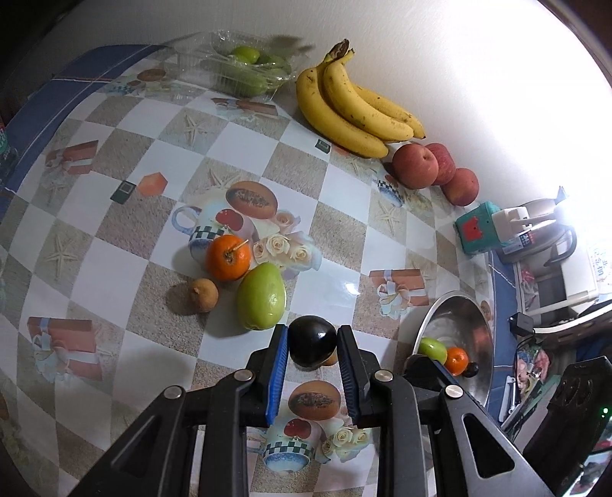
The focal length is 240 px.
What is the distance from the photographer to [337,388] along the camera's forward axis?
20.7cm

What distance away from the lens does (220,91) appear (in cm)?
24.6

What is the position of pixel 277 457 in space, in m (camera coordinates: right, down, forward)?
(-0.030, 0.171, 0.162)

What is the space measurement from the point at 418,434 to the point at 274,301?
0.138m

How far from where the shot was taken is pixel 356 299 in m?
0.243

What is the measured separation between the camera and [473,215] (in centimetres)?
34.4

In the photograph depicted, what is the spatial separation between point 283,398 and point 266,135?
28.5 centimetres

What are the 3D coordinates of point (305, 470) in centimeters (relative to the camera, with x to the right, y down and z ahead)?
(-0.4, 19.7, 16.8)

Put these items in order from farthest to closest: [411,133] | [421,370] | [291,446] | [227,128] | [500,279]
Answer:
[500,279], [411,133], [227,128], [291,446], [421,370]

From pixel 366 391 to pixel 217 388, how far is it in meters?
0.050

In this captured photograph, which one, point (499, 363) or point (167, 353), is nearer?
point (167, 353)

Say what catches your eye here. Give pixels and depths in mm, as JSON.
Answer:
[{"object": "small brown fruit", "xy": [204, 295], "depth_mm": 162}, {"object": "stalk", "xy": [240, 244], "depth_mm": 171}, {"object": "dark round fruit", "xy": [312, 348], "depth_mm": 117}]

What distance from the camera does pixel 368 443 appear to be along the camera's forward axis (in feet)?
0.659

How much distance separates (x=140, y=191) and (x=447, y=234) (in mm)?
443

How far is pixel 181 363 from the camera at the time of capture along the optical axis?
158 mm

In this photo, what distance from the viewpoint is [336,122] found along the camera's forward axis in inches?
10.64

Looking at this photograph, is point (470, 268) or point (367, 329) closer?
point (367, 329)

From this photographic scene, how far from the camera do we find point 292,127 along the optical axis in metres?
0.273
